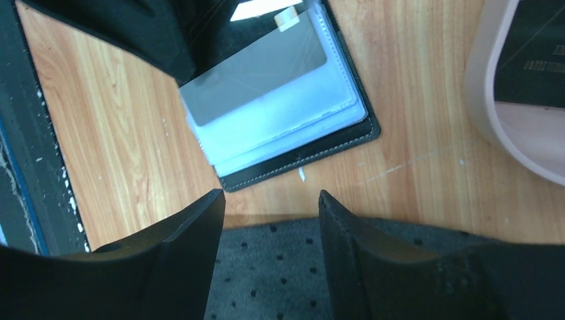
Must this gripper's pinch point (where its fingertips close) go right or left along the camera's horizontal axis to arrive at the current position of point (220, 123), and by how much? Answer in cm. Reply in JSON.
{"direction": "left", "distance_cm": 2.9}

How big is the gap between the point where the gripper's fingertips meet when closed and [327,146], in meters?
0.042

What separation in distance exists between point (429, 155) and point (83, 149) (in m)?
0.254

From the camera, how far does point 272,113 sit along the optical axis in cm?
15.4

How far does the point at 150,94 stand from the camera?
19.9 cm

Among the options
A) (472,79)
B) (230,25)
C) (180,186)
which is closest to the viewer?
(472,79)

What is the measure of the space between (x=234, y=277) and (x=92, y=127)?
0.530 feet

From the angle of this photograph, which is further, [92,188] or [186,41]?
[92,188]

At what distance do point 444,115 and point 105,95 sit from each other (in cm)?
22.6

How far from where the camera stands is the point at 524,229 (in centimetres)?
13.8

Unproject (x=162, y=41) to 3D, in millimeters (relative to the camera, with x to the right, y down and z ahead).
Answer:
(-58, -58, 140)

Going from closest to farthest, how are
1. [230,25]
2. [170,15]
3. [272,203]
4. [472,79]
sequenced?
[472,79], [170,15], [230,25], [272,203]

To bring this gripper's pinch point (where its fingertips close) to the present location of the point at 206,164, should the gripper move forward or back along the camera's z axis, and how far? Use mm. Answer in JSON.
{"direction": "forward", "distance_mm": 45}

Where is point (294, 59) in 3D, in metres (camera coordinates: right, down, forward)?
(0.007, -0.050, 0.144)

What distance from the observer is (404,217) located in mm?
156

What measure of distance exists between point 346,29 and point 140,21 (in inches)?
3.94

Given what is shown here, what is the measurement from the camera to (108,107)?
0.215m

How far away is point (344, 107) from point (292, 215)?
0.250 feet

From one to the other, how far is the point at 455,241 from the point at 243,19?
157mm

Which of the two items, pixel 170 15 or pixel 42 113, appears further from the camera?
pixel 42 113

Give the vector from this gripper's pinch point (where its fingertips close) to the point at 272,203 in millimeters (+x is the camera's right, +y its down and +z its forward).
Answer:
(1, 9, 34)

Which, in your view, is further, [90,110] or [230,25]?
[90,110]

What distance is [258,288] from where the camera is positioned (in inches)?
7.43

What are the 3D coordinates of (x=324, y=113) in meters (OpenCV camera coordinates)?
(0.022, -0.022, 0.144)

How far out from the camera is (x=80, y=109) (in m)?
0.226

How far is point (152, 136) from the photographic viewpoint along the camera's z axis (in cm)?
20.6

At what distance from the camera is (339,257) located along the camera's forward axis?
9.4 centimetres
